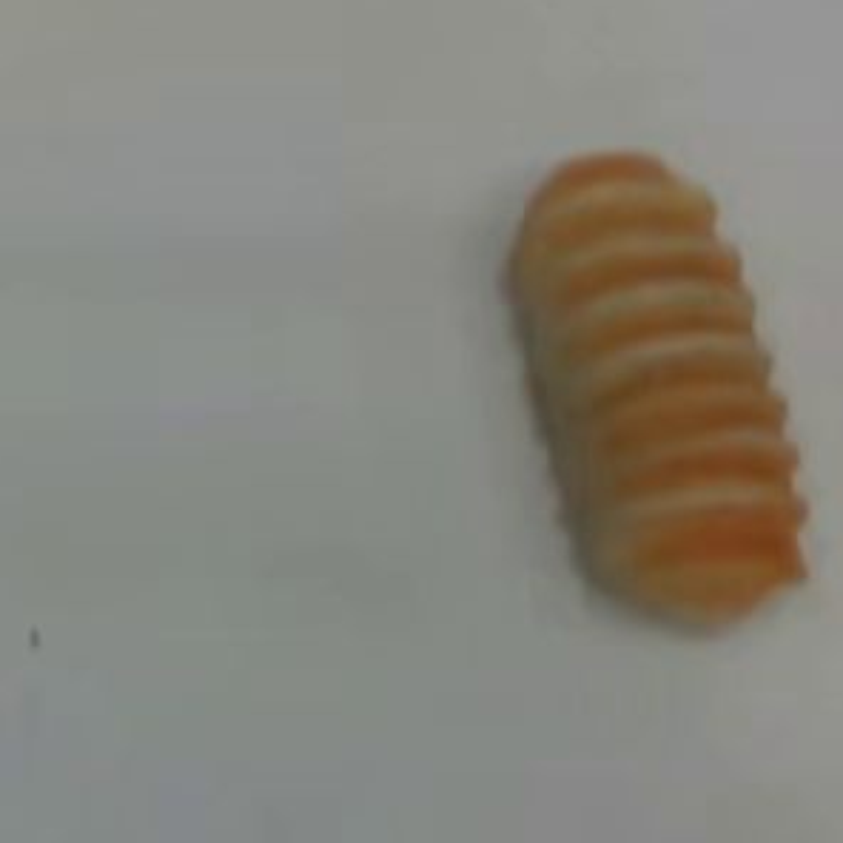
**Question:** Width across the striped bread at (x=662, y=411), please. Measure in millimeters. Leave out the unit.
**Answer:** 64

